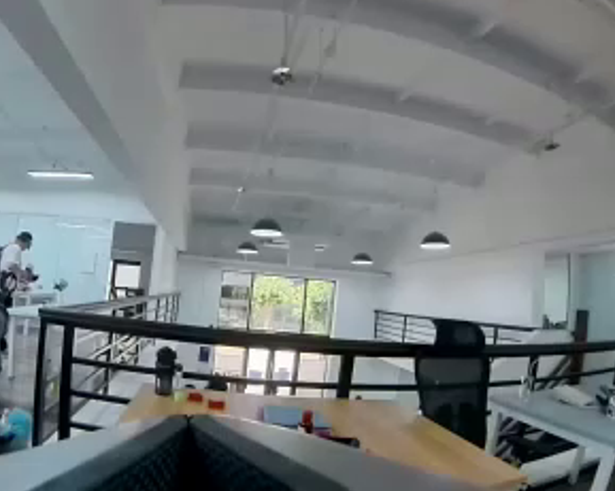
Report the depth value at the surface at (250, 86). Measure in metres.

3.74 m

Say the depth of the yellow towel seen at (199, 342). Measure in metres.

not in view

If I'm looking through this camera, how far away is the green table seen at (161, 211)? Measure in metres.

no green table visible

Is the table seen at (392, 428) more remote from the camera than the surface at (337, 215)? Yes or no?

no

